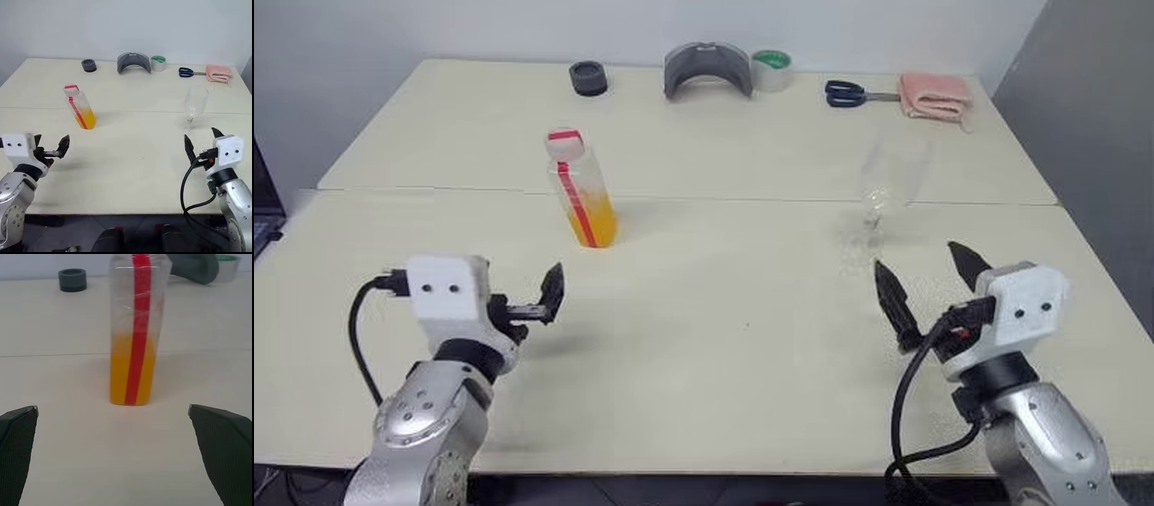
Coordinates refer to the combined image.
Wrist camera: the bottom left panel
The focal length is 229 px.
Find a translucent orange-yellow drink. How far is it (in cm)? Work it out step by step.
Location: (123, 373)
Edge pixels: (110, 329), (160, 329)
Span in the image = 160 - 110 = 50 px
Real span: about 4.1 cm
Distance from the camera = focal length * real span / span in the image = 229 * 4.1 / 50 = 18.8 cm
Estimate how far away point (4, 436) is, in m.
0.07
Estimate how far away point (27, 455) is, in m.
0.09
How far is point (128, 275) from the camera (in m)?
0.16
